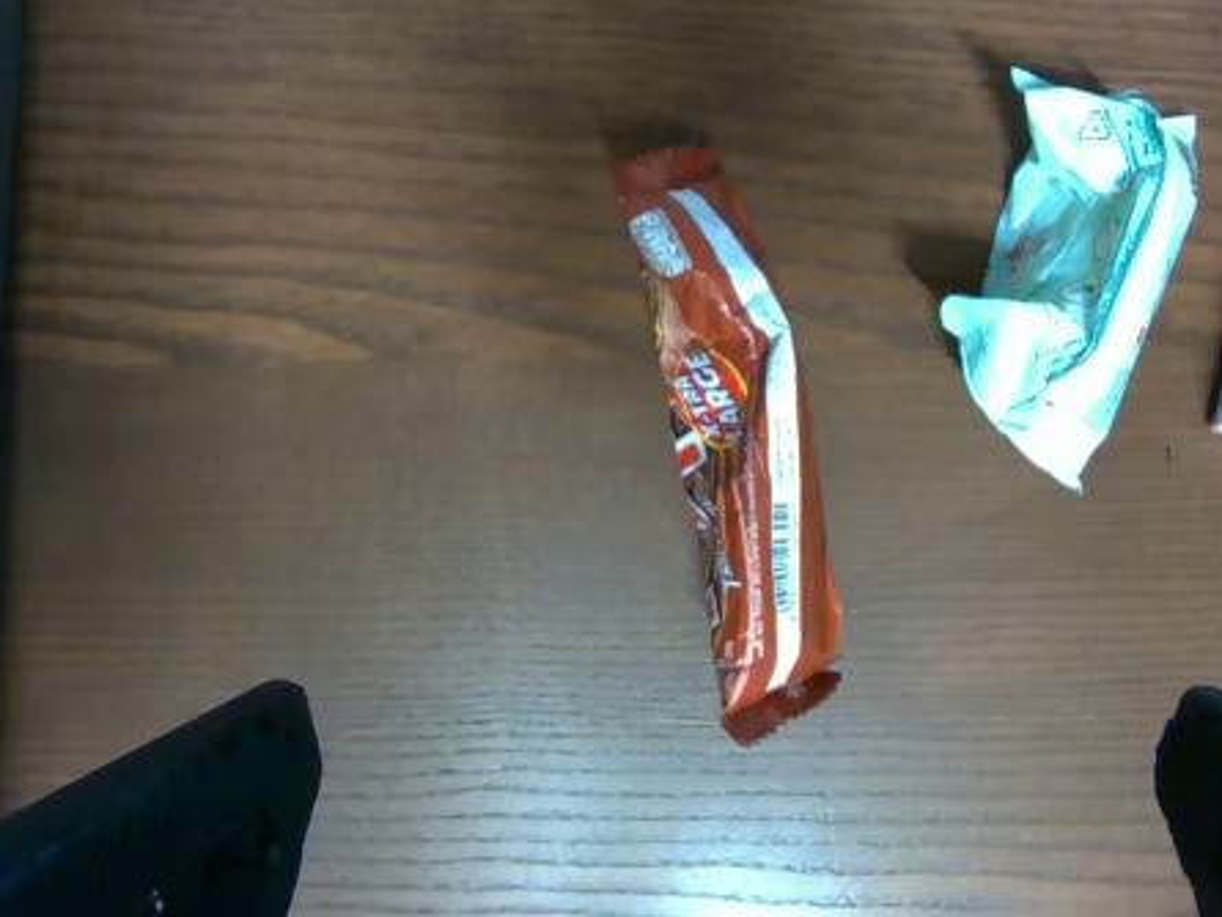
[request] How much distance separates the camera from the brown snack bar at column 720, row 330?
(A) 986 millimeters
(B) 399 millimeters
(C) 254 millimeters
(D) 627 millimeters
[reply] (C) 254 millimeters
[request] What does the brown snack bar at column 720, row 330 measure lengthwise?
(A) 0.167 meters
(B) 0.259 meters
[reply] (A) 0.167 meters
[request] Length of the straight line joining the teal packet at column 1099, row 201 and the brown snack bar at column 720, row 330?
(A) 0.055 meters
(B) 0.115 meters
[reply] (B) 0.115 meters
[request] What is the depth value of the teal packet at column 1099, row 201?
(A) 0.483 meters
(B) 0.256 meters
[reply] (B) 0.256 meters
